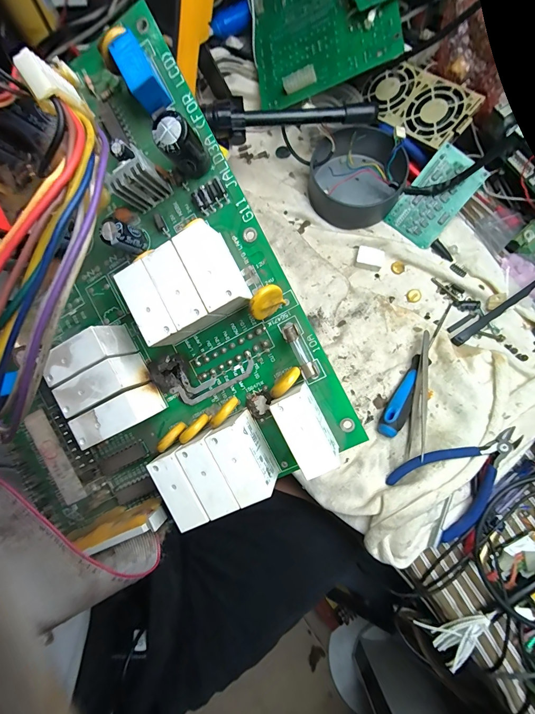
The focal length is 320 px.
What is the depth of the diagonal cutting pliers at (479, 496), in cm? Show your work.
Edge pixels: (386, 484), (520, 439)
Physical size across the line of sight ≈ 13.0 cm
Size in pixels = sqrt((520 - 386)^2 + (484 - 439)^2) = 141 px
Distance = focal length * physical size / size in pixels = 320 * 13.0 / 141 = 29.5 cm
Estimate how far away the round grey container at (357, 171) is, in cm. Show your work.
Edge pixels: (357, 125), (357, 229)
Physical size across the line of sight ≈ 11.9 cm
Size in pixels = 229 - 125 = 104 px
Distance = focal length * physical size / size in pixels = 320 * 11.9 / 104 = 36.6 cm
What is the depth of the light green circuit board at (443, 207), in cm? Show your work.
Edge pixels: (468, 157), (403, 236)
Physical size across the line of sight ≈ 11.7 cm
Size in pixels = sqrt((468 - 403)^2 + (236 - 157)^2) = 102 px
Distance = focal length * physical size / size in pixels = 320 * 11.7 / 102 = 36.7 cm
